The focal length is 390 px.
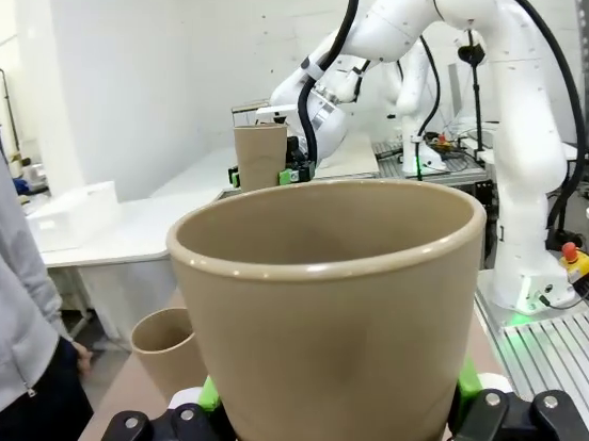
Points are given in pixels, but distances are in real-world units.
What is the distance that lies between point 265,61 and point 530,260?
3.106m

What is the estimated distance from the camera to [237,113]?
213.6cm

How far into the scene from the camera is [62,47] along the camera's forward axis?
1.555 m

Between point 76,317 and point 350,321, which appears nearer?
point 350,321

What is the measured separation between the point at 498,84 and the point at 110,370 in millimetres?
2198

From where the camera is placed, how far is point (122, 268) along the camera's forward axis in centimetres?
196.7

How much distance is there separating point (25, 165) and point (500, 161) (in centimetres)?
271.3

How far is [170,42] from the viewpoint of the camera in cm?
284.3

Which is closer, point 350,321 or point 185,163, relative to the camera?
point 350,321

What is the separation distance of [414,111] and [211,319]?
1.859 metres

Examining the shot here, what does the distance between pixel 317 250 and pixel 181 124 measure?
3.149 meters

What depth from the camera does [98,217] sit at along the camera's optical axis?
1.368 metres

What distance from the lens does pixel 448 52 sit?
2.921 metres

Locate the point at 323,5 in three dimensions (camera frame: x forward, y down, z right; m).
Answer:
(3.087, -1.919, 0.250)

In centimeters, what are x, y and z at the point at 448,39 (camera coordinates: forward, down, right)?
(288.2, -155.4, 130.2)

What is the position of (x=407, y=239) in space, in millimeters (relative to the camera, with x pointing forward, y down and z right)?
(118, 6, 35)

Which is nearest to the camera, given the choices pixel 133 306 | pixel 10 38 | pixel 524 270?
pixel 524 270

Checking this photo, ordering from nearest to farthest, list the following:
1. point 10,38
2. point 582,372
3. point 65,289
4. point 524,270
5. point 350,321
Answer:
point 350,321 < point 582,372 < point 524,270 < point 65,289 < point 10,38

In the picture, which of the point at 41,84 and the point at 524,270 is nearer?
the point at 524,270

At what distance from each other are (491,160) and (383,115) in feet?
4.355

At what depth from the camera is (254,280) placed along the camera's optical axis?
6.3cm

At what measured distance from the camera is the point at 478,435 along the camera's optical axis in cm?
7.3

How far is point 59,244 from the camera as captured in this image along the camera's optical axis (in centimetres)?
126.5
